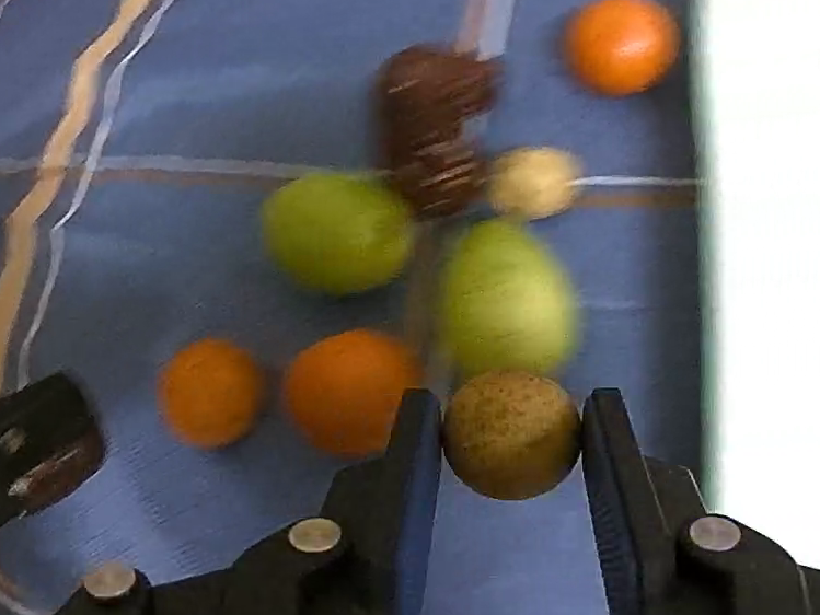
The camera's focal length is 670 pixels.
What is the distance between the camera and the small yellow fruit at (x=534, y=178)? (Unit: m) Roughly 0.206m.
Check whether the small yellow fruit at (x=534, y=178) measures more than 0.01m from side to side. Yes.
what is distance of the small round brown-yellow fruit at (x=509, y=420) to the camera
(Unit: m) 0.112m or so.
